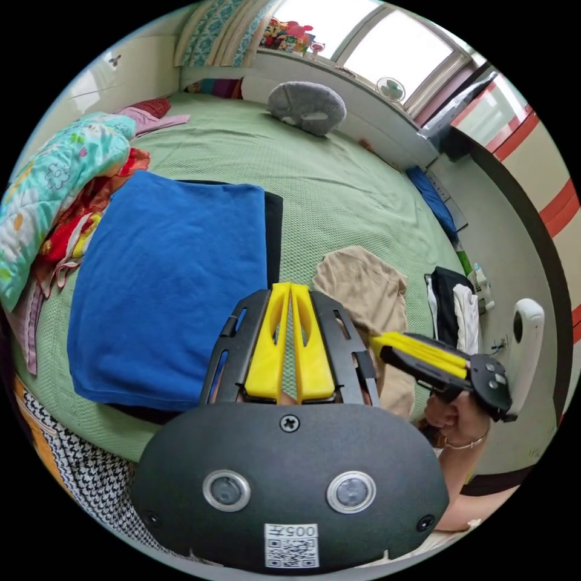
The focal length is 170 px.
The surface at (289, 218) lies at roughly 34.3 centimetres from the camera.
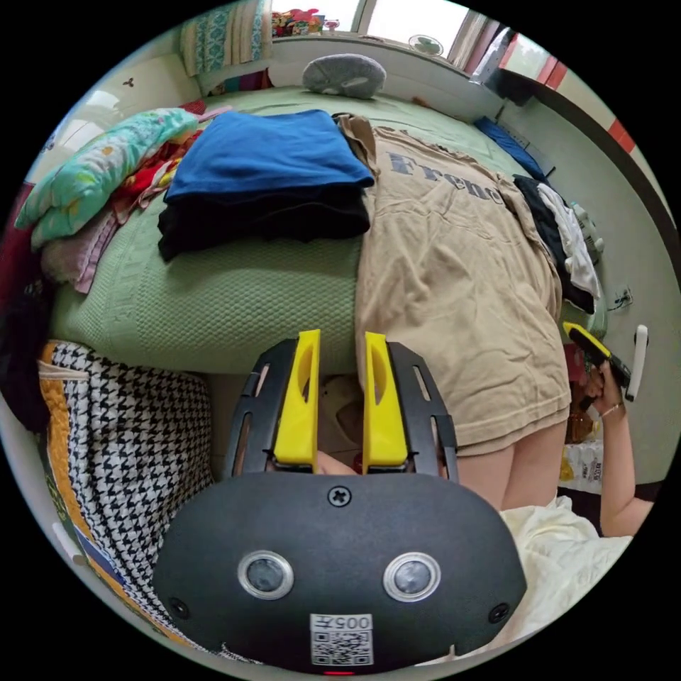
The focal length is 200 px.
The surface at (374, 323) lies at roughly 23.6 centimetres from the camera.
